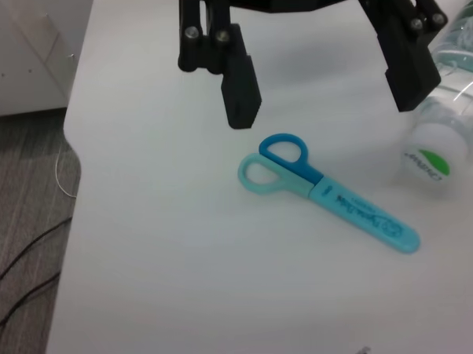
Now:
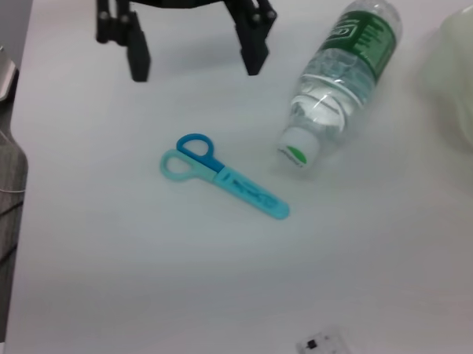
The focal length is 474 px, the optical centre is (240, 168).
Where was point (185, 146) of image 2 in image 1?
[270, 149]
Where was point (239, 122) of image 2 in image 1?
[340, 118]
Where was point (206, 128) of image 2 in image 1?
[296, 127]
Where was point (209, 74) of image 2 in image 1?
[298, 61]
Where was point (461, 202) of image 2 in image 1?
out of view
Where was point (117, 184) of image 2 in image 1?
[184, 197]
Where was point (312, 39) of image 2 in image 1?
hidden
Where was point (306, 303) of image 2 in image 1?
out of view
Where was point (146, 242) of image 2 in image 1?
[221, 276]
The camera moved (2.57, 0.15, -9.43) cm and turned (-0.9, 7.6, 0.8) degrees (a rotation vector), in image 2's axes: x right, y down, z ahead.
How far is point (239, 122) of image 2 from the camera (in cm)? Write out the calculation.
In image 1: (340, 118)
Lens distortion: small
With the camera's turn undone = (340, 118) rotated by (0.9, -7.6, -0.8) degrees = (275, 111)
Disparity in x = 275 - 239 = 36 px
Pixels from centre = 275 - 240 = 35 px
Depth = (focal length · move right - pixels from centre · move ahead) / disparity = (474 · 2.57 - 35 · (-9.43)) / 36 = (1218.18 - (-330.05)) / 36 = 1548.23 / 36 = 43.0 cm
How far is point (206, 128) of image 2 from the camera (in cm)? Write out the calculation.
In image 1: (296, 127)
Lens distortion: small
With the camera's turn undone = (296, 127) rotated by (0.9, -7.6, -0.8) degrees = (232, 119)
Disparity in x = 232 - 206 = 26 px
Pixels from centre = 232 - 240 = -8 px
Depth = (focal length · move right - pixels from centre · move ahead) / disparity = (474 · 2.57 - (-8) · (-9.43)) / 26 = (1218.18 - 75.44) / 26 = 1142.74 / 26 = 44.0 cm
